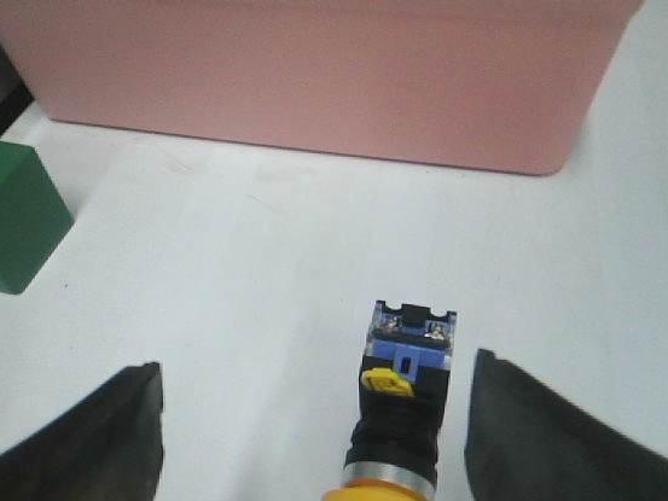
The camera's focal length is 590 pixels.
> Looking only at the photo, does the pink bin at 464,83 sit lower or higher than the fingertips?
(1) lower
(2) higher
2
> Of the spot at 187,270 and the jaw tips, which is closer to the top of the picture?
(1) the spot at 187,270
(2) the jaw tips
1
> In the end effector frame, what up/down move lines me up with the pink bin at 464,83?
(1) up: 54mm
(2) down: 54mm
1
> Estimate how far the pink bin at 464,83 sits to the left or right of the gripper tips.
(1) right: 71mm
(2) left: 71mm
1
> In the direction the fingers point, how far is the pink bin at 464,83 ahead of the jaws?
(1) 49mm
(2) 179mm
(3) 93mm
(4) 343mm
2
